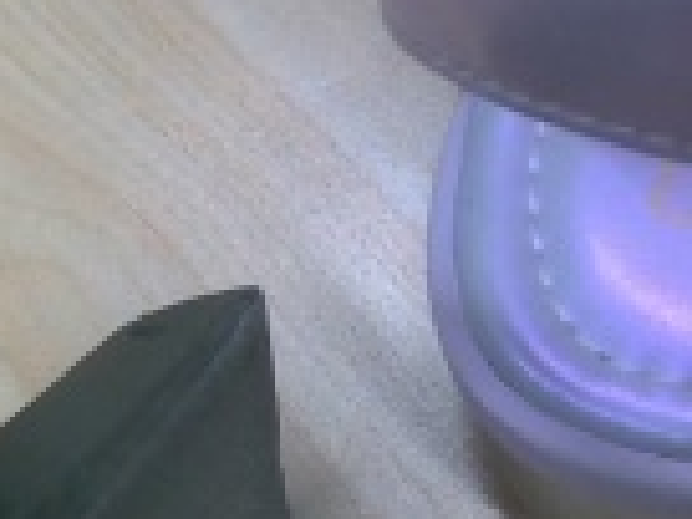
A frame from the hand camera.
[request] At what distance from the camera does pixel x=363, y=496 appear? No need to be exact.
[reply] 10 cm
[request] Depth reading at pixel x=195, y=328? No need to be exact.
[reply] 9 cm
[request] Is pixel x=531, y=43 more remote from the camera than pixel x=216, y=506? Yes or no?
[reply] no
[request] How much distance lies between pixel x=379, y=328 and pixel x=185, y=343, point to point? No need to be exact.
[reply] 3 cm
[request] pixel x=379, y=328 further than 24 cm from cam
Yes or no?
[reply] no
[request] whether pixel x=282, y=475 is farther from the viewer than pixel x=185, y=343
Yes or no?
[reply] yes
